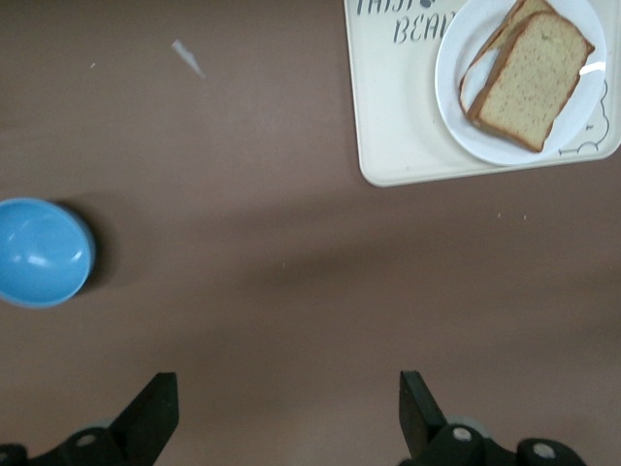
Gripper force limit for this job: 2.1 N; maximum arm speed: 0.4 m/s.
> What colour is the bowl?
The bowl is blue.
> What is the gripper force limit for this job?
The gripper force limit is 2.1 N.
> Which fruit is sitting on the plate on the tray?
There is no fruit on the plate; it holds sliced bread.
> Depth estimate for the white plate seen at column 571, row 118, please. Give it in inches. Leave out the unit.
19.3
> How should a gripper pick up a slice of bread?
It should grip the slice gently with low force, because bread is soft and squashes or tears easily.
